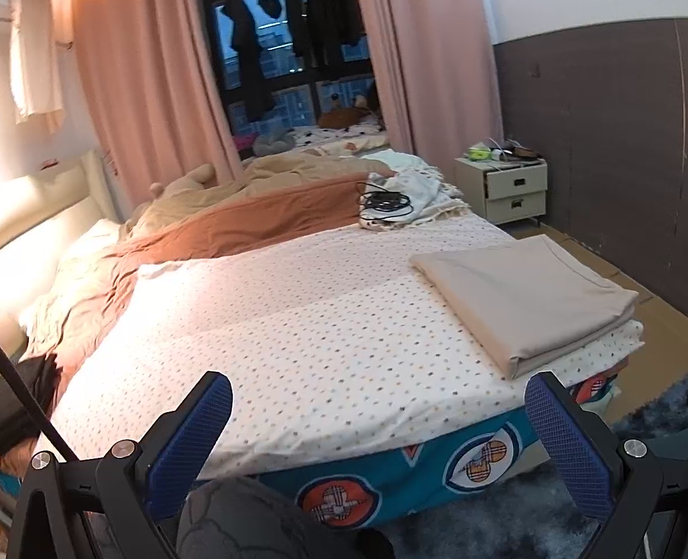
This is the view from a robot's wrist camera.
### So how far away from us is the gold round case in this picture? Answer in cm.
gold round case not visible

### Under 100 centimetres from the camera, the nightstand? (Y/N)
N

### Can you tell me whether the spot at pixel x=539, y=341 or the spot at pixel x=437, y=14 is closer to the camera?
the spot at pixel x=539, y=341

